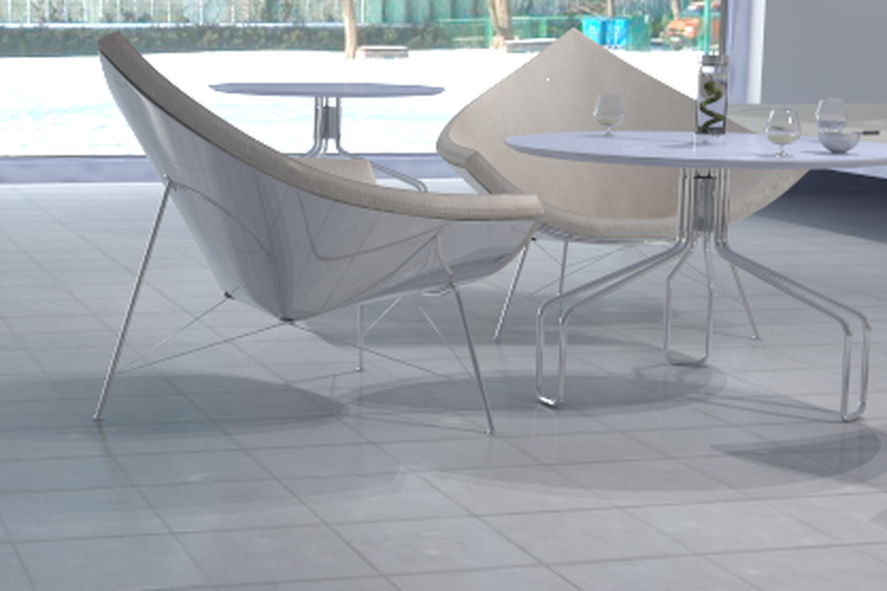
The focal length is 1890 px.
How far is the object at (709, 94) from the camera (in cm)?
394.6
